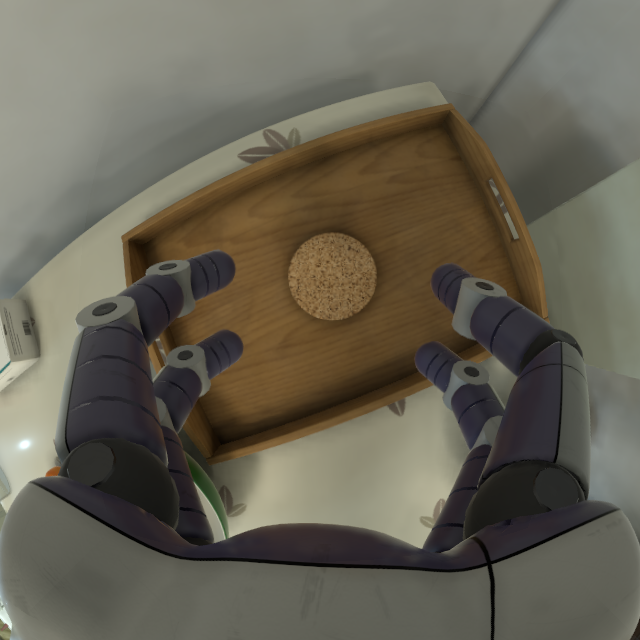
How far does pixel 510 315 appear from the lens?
0.119 meters

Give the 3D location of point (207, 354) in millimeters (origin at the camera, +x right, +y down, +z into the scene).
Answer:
(-73, 22, 189)

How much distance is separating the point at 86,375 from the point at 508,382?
0.439 m

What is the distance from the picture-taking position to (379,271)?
351mm

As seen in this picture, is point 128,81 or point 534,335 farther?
point 128,81

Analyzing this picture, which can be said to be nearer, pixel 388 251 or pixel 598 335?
pixel 388 251

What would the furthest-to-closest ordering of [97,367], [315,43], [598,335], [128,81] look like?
[598,335] → [315,43] → [128,81] → [97,367]

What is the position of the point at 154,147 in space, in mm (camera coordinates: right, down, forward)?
(-342, -356, 503)

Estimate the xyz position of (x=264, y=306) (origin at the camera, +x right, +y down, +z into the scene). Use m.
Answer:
(-0.065, -0.016, 0.357)

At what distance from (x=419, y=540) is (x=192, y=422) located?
377 mm

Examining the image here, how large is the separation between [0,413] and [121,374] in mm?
765

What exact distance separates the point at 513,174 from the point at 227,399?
1068mm

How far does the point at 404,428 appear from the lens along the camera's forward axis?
0.366 m

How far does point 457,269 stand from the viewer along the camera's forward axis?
0.168 meters

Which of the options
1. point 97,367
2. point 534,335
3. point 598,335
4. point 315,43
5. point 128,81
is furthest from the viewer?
point 598,335

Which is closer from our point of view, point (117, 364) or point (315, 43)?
point (117, 364)

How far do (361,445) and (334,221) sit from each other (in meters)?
0.280

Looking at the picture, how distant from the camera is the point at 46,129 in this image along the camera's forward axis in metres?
0.287

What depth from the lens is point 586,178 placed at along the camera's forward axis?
522 millimetres

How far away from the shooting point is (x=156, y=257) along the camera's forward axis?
0.360 meters

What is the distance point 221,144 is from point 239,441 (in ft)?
2.050

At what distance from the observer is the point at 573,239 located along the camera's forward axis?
0.462 meters

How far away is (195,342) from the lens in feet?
1.189
